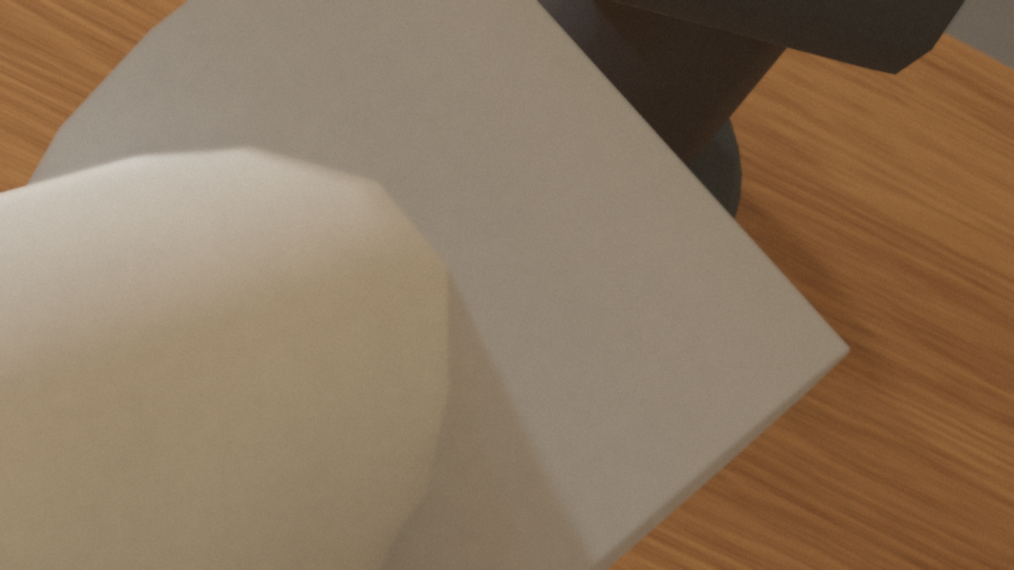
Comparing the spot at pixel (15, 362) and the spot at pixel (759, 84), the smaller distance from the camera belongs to the spot at pixel (15, 362).
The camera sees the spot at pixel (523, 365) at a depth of 0.204 m.
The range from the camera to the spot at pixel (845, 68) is 0.719 m.
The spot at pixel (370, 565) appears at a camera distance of 0.208 m.
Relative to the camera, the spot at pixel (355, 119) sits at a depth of 0.208 m.
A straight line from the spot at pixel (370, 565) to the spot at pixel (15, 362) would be 0.048 m long.
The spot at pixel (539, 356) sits 0.204 m from the camera.
